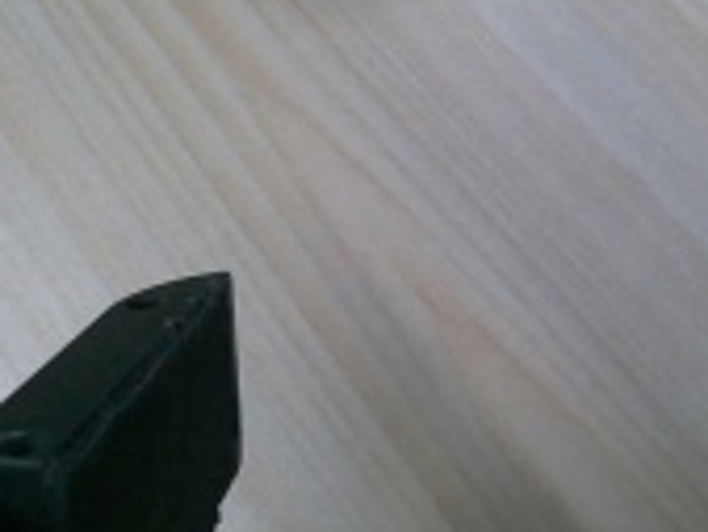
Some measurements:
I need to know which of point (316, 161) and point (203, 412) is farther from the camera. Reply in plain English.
The farther one is point (316, 161).
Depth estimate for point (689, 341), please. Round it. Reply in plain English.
Roughly 14 centimeters from the viewpoint.
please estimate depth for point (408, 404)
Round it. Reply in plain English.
Approximately 14 centimeters.
